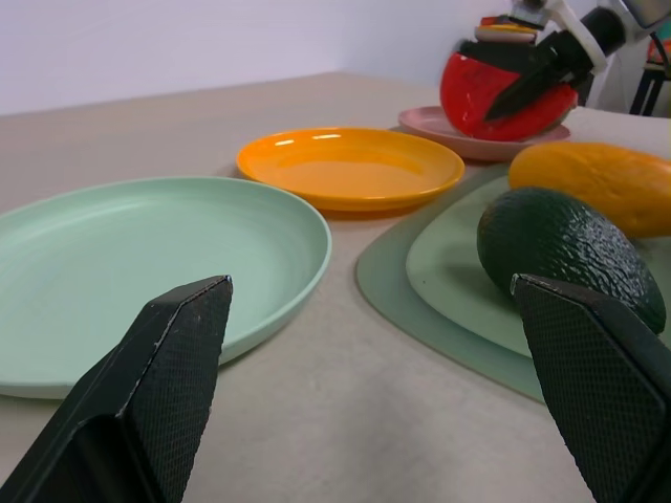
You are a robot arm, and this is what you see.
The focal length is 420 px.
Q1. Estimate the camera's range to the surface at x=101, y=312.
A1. It's roughly 185 mm from the lens.

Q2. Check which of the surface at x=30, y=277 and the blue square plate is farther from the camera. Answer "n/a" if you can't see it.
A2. n/a

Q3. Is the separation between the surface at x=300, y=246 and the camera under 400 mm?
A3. Yes.

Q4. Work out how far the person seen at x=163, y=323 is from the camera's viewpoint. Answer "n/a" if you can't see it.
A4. n/a

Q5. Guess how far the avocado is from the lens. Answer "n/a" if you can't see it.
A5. 160 mm.

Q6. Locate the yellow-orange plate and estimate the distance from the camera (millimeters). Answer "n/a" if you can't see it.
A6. x=350, y=165, 373 mm

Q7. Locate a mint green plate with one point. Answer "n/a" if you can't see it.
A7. x=135, y=261

